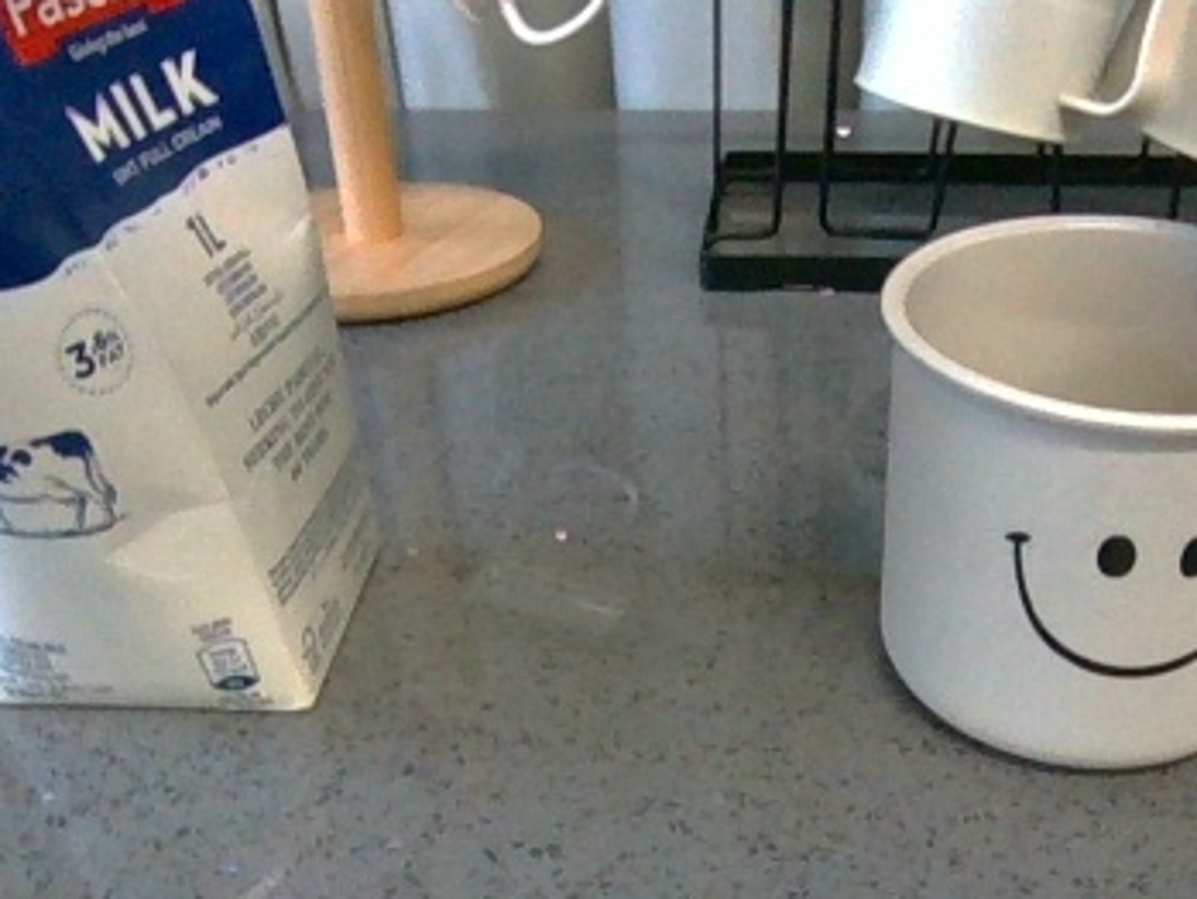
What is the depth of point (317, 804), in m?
0.276
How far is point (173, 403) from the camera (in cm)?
25.5
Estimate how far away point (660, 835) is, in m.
0.267
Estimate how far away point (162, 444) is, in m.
0.257
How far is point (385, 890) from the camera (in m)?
0.256
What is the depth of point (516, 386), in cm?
44.0
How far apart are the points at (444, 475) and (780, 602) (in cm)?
11.8
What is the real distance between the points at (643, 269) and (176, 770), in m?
0.325
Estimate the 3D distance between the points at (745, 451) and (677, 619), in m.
0.088
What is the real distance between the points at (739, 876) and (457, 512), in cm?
16.0
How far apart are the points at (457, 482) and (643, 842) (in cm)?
16.0
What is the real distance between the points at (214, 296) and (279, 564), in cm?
5.6
